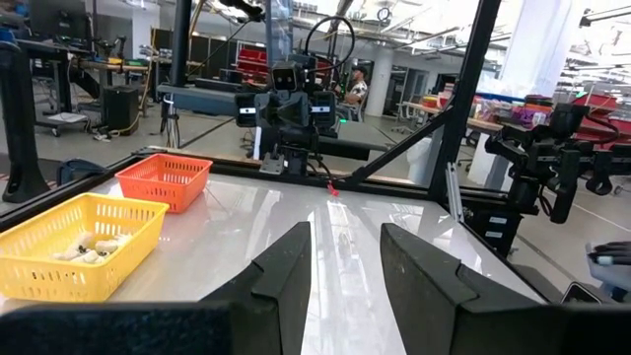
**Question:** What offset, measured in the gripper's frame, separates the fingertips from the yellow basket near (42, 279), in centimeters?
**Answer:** To land the fingertips on the yellow basket near (42, 279), translate the gripper 26.1 centimetres to the left, 12.7 centimetres down and 14.1 centimetres forward.

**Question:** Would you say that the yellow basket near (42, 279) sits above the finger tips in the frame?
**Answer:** No.

